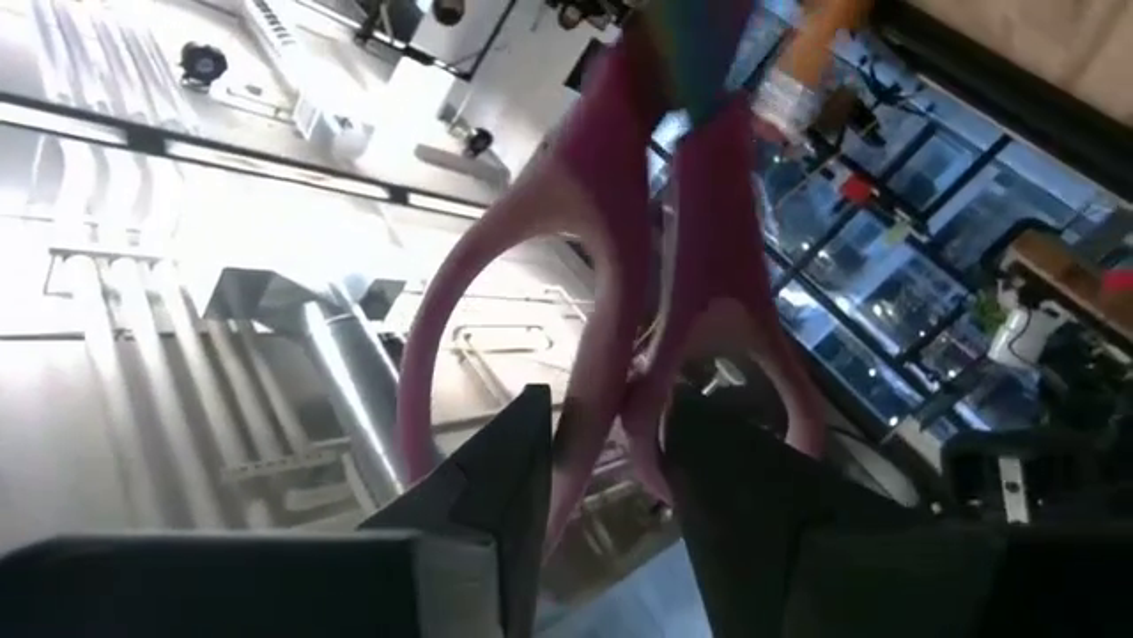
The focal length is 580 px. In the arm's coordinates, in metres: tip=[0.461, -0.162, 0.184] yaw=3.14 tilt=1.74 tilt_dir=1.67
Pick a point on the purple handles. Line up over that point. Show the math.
Purple handles: at (631, 417)
Spot straight below the gripper: (626, 410)
Offset right in the picture: about 0.002 m
Offset up in the picture: about 0.001 m
Picture right, in the arm's axes = (cos(yaw), sin(yaw)) = (cos(3.14), sin(3.14)) = (-1.000, 0.002)
Picture up, in the arm's axes = (-sin(yaw), cos(yaw)) = (-0.002, -1.000)
Move = offset right * picture right + offset up * picture up = 0.002 * (-1.000, 0.002) + 0.001 * (-0.002, -1.000) = (-0.002, -0.001) m
Goal = tip + move = (0.461, -0.162) + (-0.002, -0.001) = (0.459, -0.163) m
Distance to move = sqrt((-0.002)^2 + (-0.001)^2) = 0.002 m
Lined up before the move (within 0.02 m)? 0.002 < 0.02, so yes
